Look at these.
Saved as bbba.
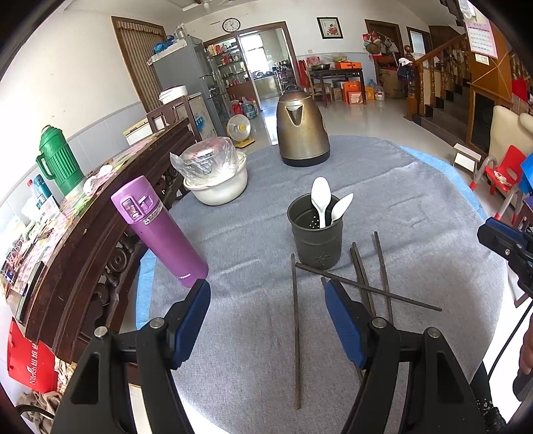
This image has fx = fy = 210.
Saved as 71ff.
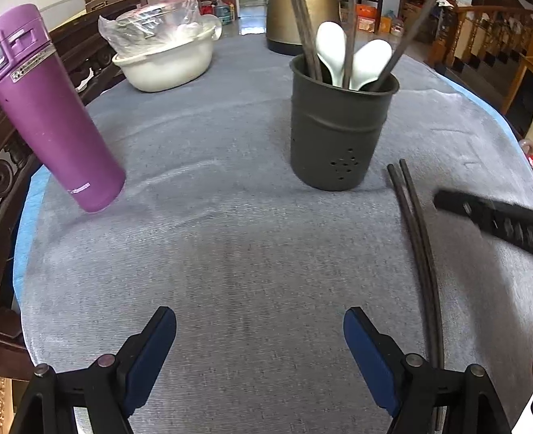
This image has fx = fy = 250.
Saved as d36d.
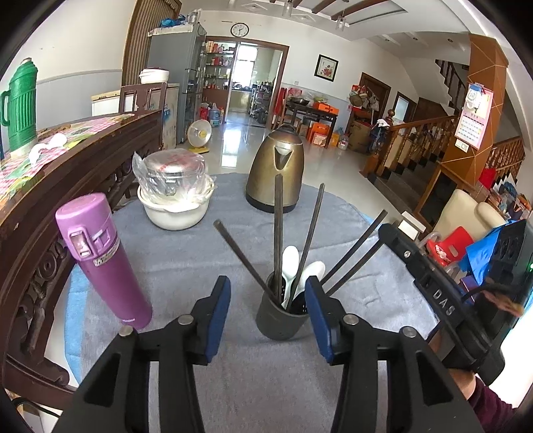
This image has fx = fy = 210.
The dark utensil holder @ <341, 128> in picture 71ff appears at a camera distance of 15.7 centimeters.
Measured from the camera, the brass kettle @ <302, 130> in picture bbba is 50.2 centimeters away.
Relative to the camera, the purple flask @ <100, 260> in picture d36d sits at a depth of 15.4 centimeters.
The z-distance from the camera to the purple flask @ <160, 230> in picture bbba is 27.8 centimeters.
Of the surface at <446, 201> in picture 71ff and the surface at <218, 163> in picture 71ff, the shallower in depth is the surface at <446, 201> in picture 71ff.
